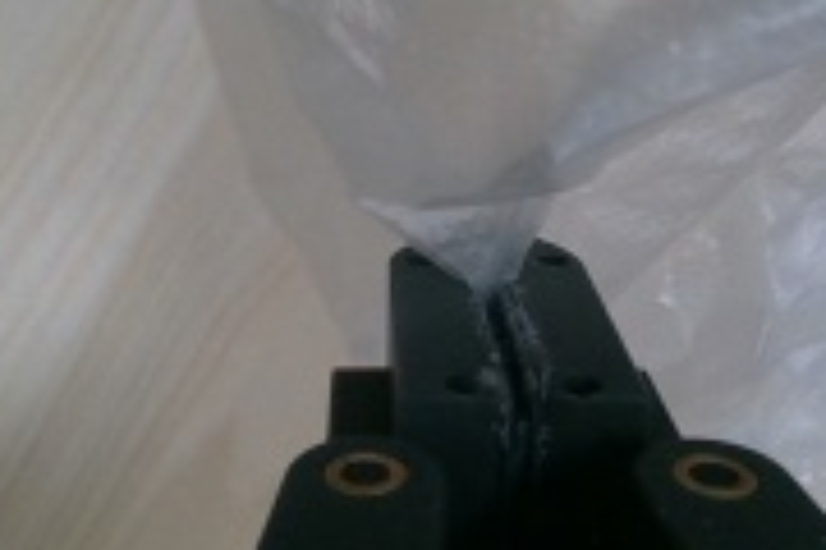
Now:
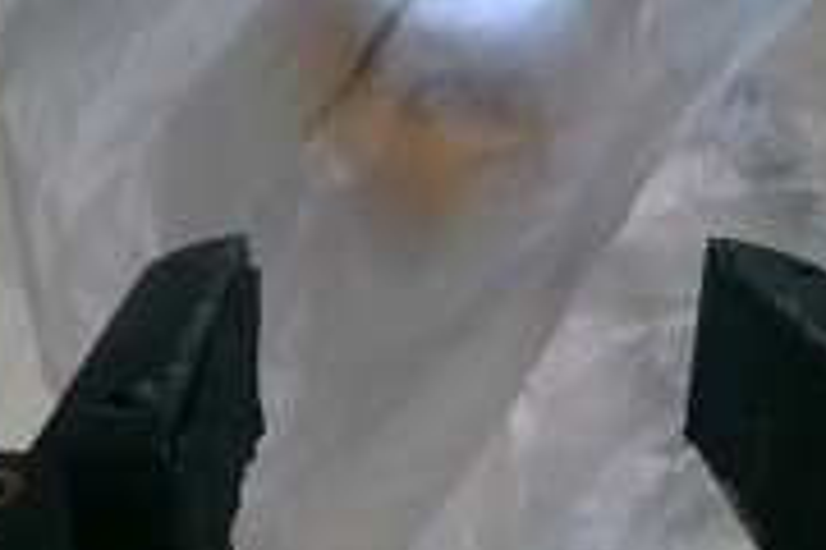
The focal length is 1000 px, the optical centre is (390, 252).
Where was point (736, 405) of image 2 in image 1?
on the gripper
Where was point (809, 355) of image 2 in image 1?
on the gripper
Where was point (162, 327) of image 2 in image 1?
on the gripper
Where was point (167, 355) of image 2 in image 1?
on the gripper
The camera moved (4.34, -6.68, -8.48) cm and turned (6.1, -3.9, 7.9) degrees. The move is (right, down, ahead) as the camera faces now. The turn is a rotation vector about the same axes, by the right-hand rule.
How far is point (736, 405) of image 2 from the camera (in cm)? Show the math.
Match in image 1: it moves with the camera, so can't triangulate
Estimated depth ≈ 9.5 cm
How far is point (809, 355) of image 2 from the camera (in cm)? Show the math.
Match in image 1: it moves with the camera, so can't triangulate
Estimated depth ≈ 8.2 cm
